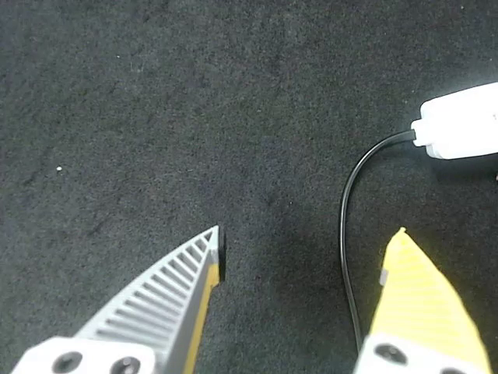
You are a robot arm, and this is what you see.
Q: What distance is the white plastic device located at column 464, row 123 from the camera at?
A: About 0.152m.
